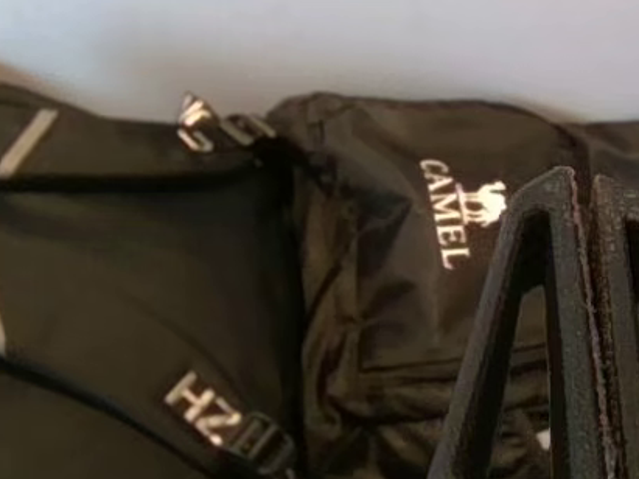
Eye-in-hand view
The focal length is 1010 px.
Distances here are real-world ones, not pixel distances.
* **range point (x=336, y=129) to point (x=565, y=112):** 17.3 centimeters
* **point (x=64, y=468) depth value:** 54.0 centimeters
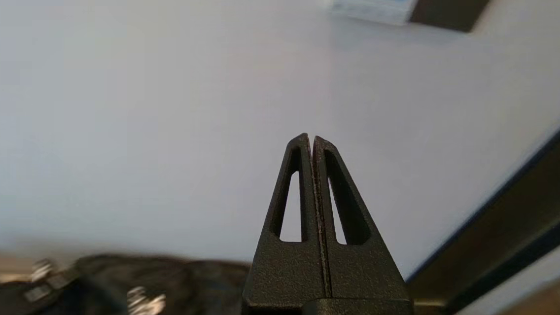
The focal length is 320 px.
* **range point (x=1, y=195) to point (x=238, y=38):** 52.2 centimeters
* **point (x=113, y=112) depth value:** 43.8 centimeters
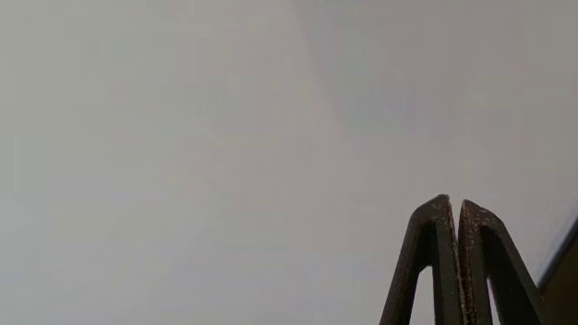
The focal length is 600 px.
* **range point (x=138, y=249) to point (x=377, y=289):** 29.4 centimeters
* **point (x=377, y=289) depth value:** 72.8 centimeters
